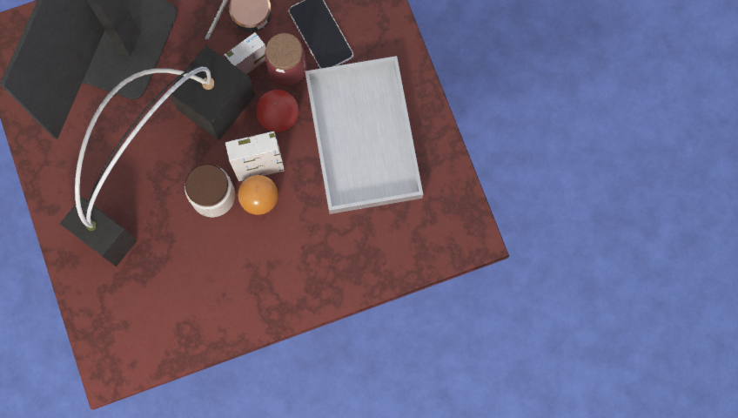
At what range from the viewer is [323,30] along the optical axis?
2.30 meters

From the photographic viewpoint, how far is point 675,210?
2.93m

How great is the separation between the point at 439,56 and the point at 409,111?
782 mm

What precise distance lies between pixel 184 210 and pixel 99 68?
1.130 ft

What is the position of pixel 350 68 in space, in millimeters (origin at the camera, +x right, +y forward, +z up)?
(-38, 2268, 284)

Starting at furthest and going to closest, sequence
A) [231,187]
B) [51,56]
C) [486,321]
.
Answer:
[486,321], [231,187], [51,56]

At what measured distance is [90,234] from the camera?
209.3 cm

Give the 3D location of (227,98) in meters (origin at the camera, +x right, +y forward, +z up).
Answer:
(-0.272, 2.154, 0.211)

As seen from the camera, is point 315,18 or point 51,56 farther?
point 315,18

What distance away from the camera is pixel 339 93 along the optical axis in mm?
2281

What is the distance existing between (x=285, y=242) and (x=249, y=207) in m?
0.10

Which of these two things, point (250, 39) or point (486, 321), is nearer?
point (250, 39)

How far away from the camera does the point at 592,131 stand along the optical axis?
2.98 meters

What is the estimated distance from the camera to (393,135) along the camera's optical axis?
226.3 cm

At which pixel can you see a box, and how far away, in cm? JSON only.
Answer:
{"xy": [247, 54], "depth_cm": 221.4}

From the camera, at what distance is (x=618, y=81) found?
9.869 ft

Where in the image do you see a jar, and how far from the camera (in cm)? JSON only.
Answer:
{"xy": [210, 190], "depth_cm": 214.0}

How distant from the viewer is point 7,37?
2.31 metres

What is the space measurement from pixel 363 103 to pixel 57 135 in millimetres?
602
